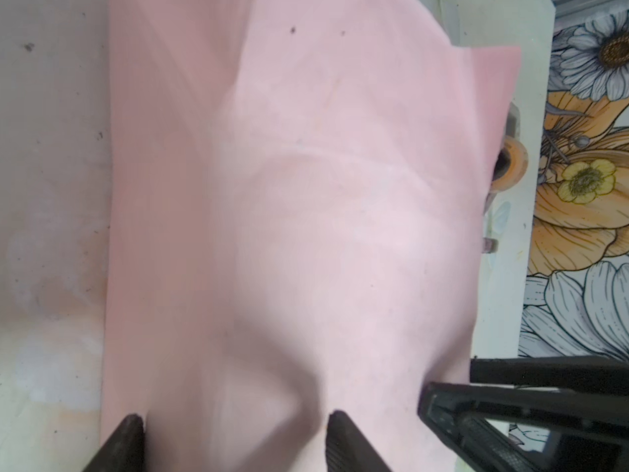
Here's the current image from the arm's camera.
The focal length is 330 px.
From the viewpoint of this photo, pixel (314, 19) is 75 millimetres away.
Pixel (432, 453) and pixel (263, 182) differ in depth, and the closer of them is pixel (263, 182).
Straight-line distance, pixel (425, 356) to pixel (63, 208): 148 millimetres.
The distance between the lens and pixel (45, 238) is 101 millimetres.
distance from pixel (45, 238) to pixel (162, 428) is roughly 79 millimetres
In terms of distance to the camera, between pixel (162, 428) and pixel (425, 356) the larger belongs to pixel (425, 356).
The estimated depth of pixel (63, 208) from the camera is 105 millimetres.
